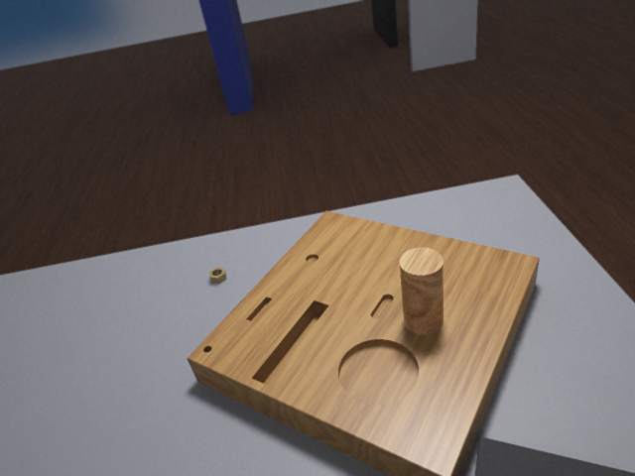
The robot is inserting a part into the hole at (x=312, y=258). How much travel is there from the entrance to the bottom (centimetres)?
0.4 cm
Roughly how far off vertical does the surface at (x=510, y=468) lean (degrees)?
90 deg
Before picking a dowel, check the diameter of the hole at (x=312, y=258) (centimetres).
1.0 cm
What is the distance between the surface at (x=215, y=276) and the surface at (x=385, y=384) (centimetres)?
18.1 cm
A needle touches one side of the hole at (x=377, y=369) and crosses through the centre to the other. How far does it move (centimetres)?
4.7 cm
